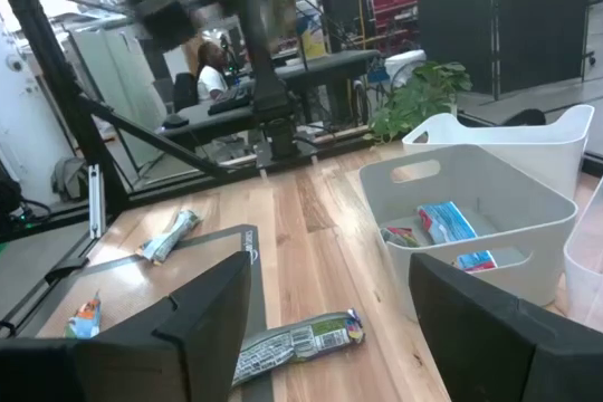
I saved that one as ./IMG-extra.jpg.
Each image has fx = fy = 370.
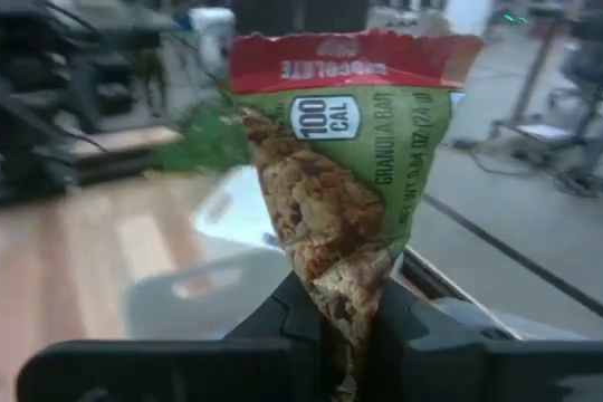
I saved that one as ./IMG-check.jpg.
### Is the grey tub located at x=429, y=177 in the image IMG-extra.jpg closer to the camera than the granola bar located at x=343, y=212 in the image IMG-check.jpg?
No.

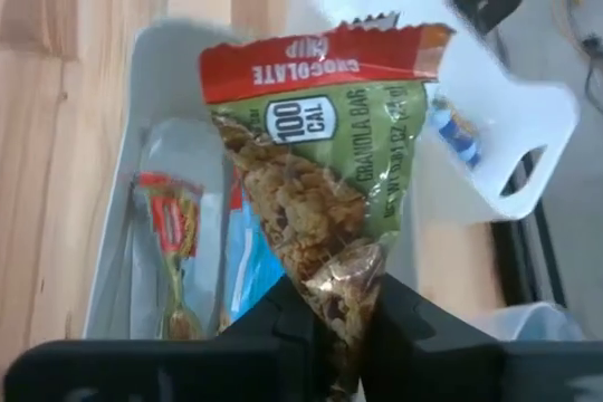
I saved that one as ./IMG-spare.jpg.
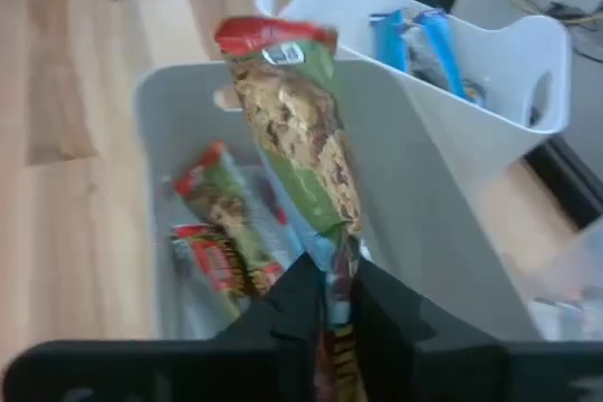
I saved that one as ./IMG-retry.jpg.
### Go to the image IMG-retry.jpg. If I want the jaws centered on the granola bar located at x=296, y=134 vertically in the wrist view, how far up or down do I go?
3.9 cm up.

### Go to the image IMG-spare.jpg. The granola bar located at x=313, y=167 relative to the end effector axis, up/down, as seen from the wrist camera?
3.7 cm up.

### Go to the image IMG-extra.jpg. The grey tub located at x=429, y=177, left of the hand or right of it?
Right.

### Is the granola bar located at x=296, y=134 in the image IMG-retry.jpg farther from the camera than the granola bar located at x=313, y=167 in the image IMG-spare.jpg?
Yes.

